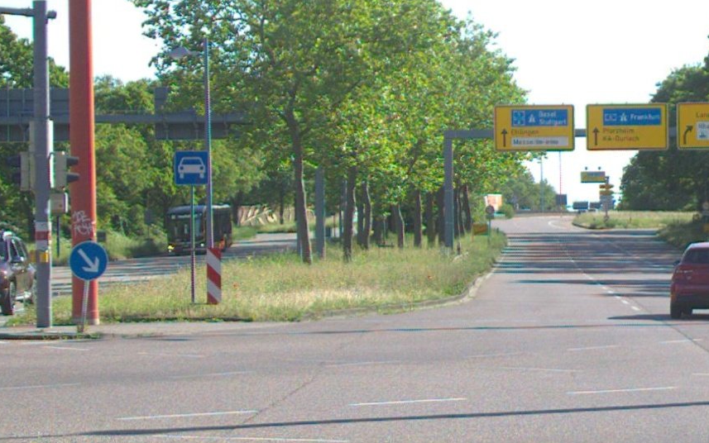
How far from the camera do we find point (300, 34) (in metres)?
79.3

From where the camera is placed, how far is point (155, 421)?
23.3 meters

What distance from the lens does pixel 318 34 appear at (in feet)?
263

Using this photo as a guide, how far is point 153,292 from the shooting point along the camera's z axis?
52679mm

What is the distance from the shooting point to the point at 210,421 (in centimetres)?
2328
